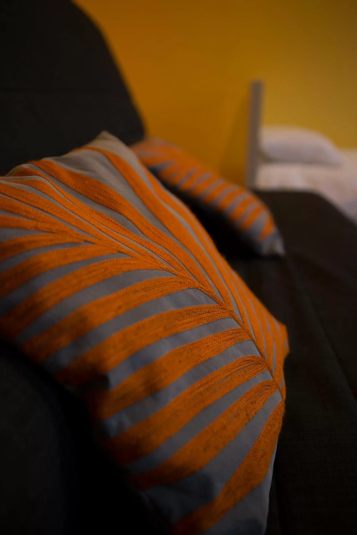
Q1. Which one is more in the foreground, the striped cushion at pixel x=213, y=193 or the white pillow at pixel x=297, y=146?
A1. The striped cushion is nearer.

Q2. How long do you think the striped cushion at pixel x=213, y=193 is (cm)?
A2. Maybe 48.4 centimeters.

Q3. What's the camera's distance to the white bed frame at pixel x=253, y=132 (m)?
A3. That's 2.512 meters.

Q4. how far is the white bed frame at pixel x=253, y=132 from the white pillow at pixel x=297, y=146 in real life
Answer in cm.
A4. ~27.0 centimeters

